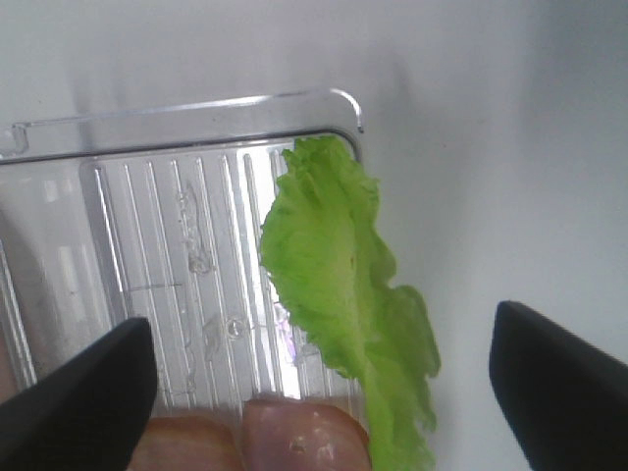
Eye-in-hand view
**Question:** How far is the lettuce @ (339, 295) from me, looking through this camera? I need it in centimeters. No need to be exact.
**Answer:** 20 centimeters

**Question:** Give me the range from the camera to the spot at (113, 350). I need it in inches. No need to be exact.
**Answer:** 4 inches

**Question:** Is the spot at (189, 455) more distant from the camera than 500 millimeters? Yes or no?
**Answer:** No

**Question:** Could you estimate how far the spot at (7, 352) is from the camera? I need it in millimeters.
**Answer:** 221 millimeters

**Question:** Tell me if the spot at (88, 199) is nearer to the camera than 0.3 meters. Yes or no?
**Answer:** Yes

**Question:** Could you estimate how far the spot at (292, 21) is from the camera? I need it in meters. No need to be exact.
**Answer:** 0.18 meters

